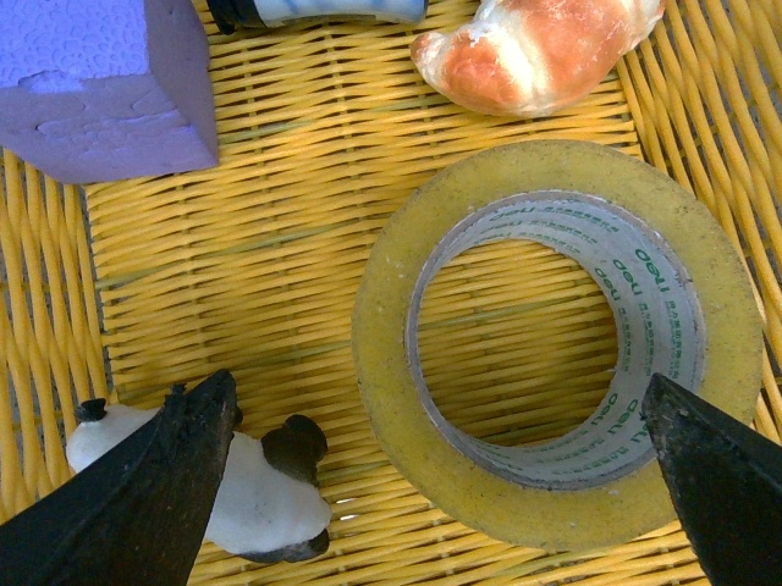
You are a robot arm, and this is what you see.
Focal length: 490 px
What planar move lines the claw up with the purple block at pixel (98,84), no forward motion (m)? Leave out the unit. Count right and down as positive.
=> -0.088, -0.052
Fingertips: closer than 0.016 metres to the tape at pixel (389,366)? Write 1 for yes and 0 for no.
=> 0
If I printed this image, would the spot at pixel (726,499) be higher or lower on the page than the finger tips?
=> lower
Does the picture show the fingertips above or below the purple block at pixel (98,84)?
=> below
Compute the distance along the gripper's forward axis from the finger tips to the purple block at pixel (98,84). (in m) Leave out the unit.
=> 0.061
